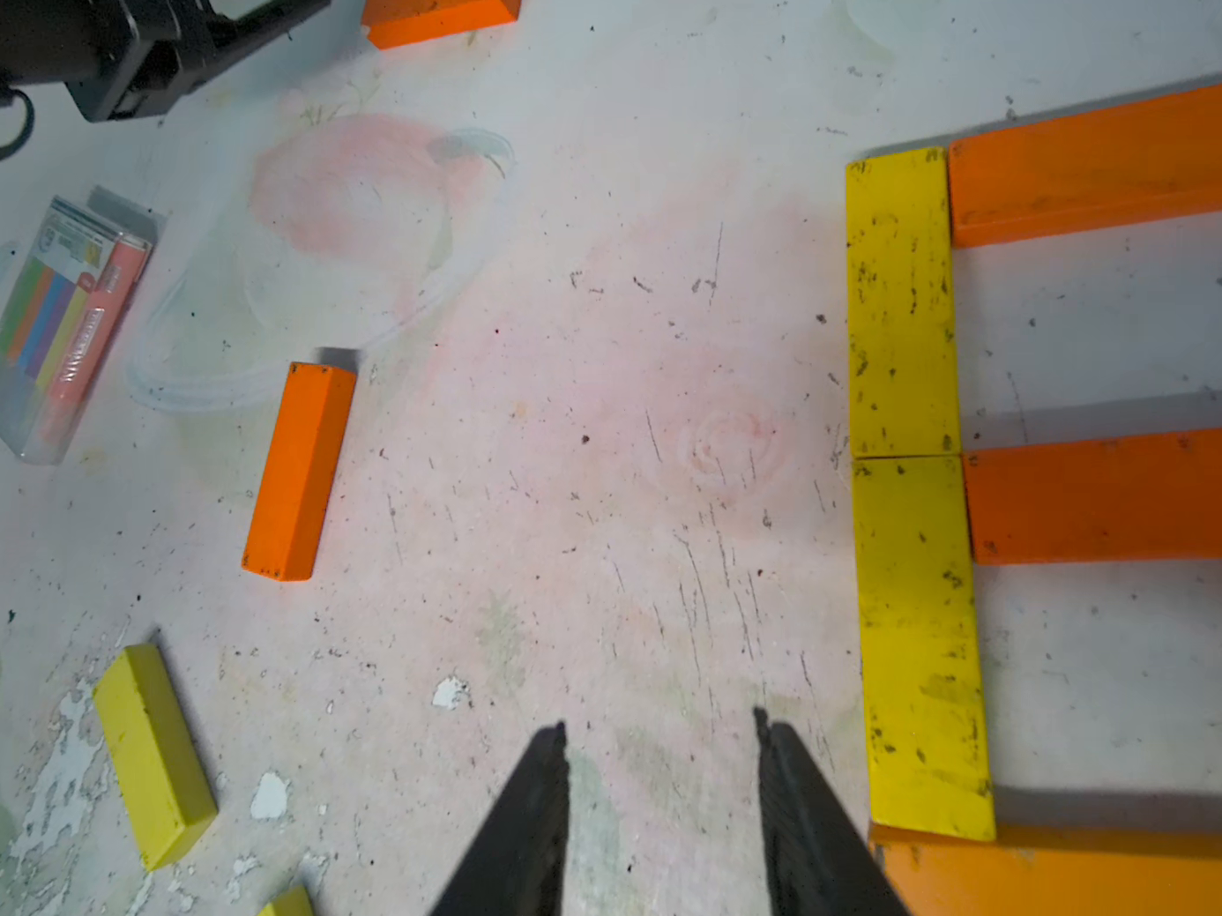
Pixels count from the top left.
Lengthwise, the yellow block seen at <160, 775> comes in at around 92 mm.
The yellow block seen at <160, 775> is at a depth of 261 mm.
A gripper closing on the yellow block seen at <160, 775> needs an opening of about 38 mm.
